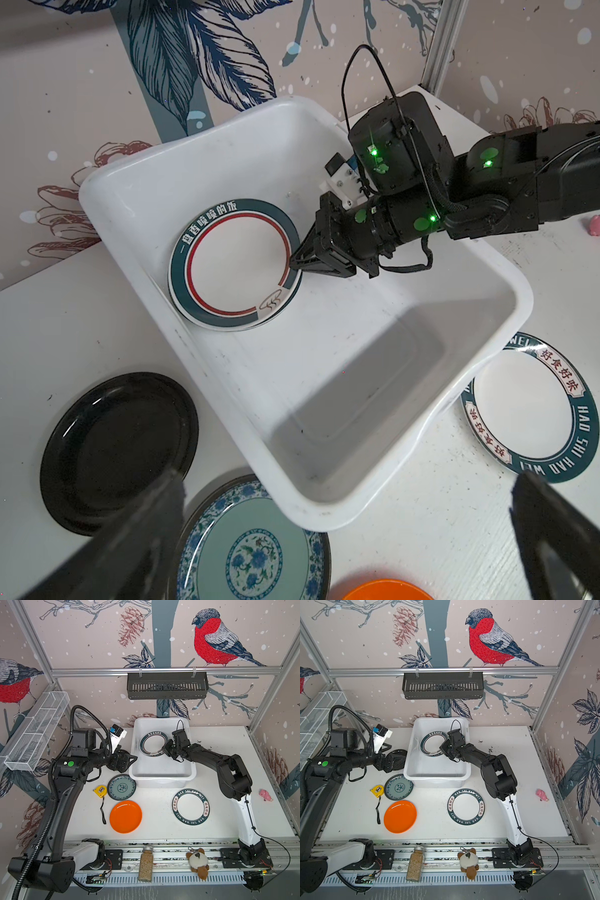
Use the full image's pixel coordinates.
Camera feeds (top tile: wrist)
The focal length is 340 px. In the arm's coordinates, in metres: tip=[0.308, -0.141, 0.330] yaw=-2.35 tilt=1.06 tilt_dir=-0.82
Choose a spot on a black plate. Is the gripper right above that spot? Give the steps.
Black plate: pixel (118, 449)
Going straight down, the gripper lands at: (322, 518)
Offset right in the picture ≈ -0.221 m
Offset up in the picture ≈ 0.066 m
Picture right, in the arm's axes = (cos(yaw), sin(yaw)) = (cos(-2.35), sin(-2.35)) = (-0.703, -0.711)
Picture up, in the arm's axes = (-sin(yaw), cos(yaw)) = (0.711, -0.703)
Move = offset right × picture right + offset up × picture up = -0.221 × (-0.703, -0.711) + 0.066 × (0.711, -0.703) = (0.202, 0.111) m
Target = tip + move = (0.308, -0.141) + (0.202, 0.111) = (0.510, -0.030) m
Distance to move = √(0.202² + 0.111²) = 0.230 m
Lined up (within 0.02 m)? 0.230 ≥ 0.02, so no
